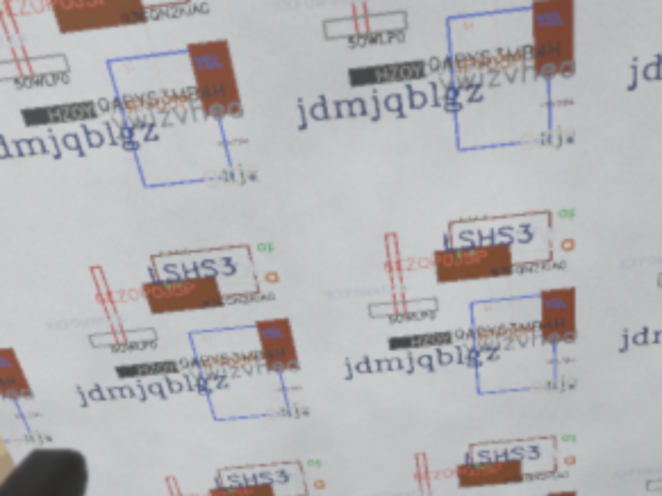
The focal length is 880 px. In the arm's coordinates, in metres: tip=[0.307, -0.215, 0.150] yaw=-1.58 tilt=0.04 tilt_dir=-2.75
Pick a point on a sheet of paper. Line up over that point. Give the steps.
Sheet of paper: pixel (351, 183)
Spot straight below the gripper: (414, 111)
Offset right in the picture ≈ -0.014 m
Offset up in the picture ≈ -0.018 m
Picture right, in the arm's axes = (cos(yaw), sin(yaw)) = (cos(-1.58), sin(-1.58)) = (-0.009, -1.000)
Picture up, in the arm's axes = (-sin(yaw), cos(yaw)) = (1.000, -0.009)
Move = offset right * picture right + offset up * picture up = -0.014 * (-0.009, -1.000) + (-0.018) * (1.000, -0.009) = (-0.018, 0.014) m
Goal = tip + move = (0.307, -0.215) + (-0.018, 0.014) = (0.289, -0.201) m
Length of the move = sqrt((-0.018)^2 + 0.014^2) = 0.023 m
Lined up before the move (within 0.02 m)? 0.023 >= 0.02, so no
